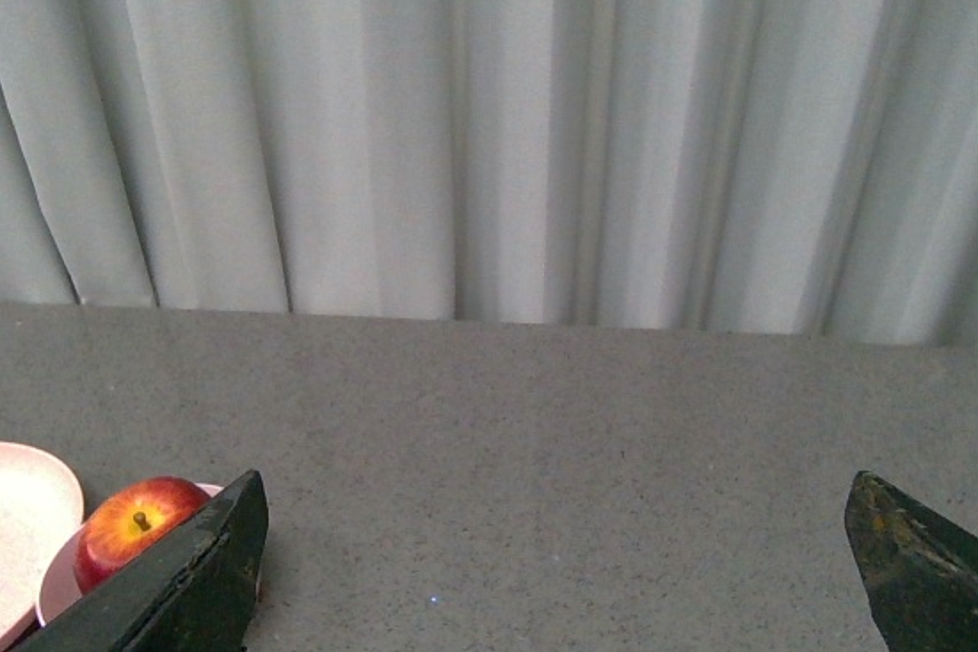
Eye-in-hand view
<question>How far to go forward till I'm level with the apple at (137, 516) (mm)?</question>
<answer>about 192 mm</answer>
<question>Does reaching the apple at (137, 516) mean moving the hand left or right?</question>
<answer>left</answer>
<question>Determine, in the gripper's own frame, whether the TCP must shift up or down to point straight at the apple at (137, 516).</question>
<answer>down</answer>
